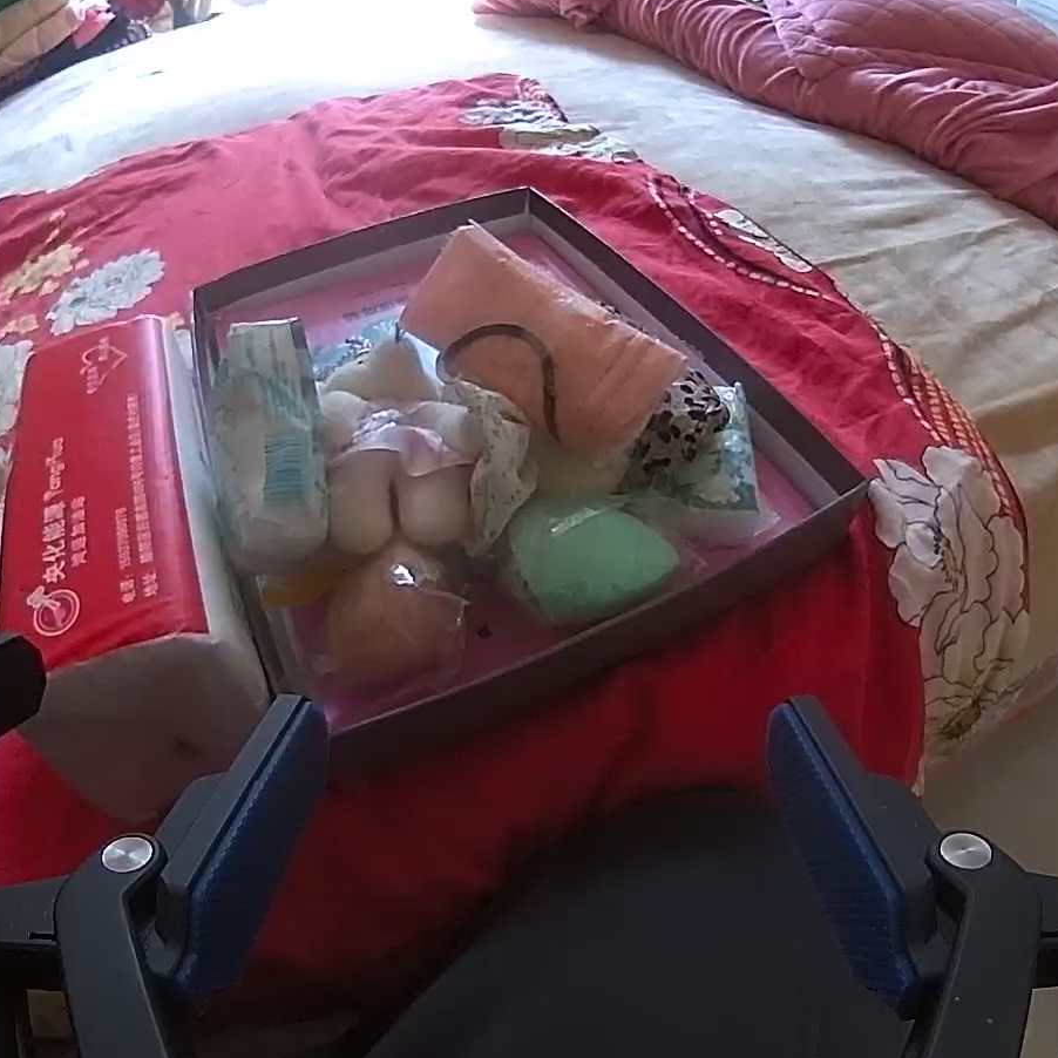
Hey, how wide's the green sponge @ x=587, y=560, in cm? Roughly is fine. 5 cm wide.
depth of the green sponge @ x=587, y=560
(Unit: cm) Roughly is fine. I'd say 23 cm.
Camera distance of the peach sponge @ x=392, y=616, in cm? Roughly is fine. It's roughly 22 cm from the lens.
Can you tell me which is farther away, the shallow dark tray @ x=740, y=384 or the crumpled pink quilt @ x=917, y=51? It would be the crumpled pink quilt.
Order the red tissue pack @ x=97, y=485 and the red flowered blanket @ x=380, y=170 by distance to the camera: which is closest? The nearer one is the red tissue pack.
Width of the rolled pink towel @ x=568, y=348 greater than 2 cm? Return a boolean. true
